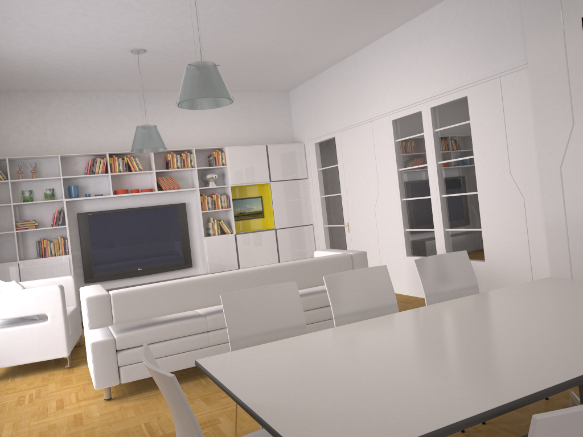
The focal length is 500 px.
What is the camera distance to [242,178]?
28.0 ft

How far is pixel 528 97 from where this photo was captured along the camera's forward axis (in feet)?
16.0

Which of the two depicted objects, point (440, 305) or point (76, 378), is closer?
point (440, 305)

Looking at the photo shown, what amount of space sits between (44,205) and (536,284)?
6.79 meters

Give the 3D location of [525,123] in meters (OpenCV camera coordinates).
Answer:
(2.28, -0.82, 4.92)

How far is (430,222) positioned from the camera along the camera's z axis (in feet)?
20.9

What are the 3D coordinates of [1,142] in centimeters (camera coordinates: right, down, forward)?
(-423, -95, 736)

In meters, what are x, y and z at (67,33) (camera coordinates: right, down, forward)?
(-2.43, -1.89, 5.47)

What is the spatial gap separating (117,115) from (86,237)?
6.58 ft

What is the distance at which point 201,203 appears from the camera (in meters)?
8.28

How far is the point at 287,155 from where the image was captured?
892cm

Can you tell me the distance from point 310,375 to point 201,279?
250 cm

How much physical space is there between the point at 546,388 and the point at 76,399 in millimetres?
3716

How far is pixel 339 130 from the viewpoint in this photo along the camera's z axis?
312 inches

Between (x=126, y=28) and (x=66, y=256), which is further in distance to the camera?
(x=66, y=256)

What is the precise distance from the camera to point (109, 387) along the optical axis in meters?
3.99

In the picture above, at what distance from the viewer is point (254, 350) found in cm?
237

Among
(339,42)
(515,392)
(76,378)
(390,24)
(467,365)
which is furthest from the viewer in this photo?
(339,42)

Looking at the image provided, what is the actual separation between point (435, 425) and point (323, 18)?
525 cm

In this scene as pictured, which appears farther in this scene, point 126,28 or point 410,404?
point 126,28

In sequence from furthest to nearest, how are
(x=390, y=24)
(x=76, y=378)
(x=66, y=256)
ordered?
(x=66, y=256), (x=390, y=24), (x=76, y=378)

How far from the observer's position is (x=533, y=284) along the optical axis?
316 centimetres

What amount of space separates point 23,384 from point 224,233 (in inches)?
170
